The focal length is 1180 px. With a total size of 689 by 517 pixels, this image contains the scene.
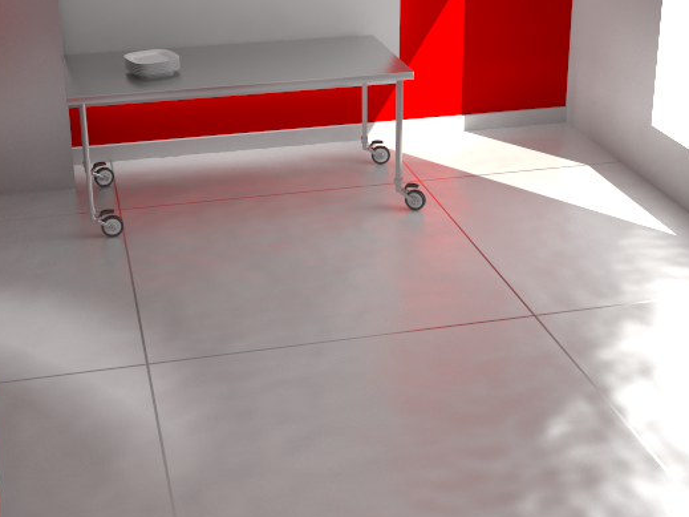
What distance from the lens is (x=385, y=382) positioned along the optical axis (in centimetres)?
419

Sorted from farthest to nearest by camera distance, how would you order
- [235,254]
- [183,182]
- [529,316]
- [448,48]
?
[448,48] > [183,182] > [235,254] > [529,316]

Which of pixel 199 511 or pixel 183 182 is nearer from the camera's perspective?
pixel 199 511

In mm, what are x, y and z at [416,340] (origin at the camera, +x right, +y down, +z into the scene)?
(269, 306, 4454)

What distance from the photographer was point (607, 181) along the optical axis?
5935 millimetres

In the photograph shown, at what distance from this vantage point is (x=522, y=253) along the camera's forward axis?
5157 mm

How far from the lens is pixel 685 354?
4354mm

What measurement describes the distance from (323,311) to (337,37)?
180cm

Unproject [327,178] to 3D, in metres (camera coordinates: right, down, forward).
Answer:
(-0.09, -0.41, 5.99)

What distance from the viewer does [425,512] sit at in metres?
3.52

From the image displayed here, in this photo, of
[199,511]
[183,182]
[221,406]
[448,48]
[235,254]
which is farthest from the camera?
[448,48]

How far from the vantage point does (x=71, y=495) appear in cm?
361

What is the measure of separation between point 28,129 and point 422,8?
2.19m

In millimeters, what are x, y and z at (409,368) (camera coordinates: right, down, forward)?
(233, 392, 4269)

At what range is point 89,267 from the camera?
16.5 feet

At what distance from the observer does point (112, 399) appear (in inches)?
161

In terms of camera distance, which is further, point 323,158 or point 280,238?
point 323,158

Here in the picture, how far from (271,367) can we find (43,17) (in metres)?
2.26

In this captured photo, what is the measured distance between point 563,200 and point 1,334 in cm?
271

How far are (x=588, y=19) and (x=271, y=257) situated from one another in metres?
2.42

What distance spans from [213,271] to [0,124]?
1.46m

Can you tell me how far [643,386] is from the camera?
4.15 meters
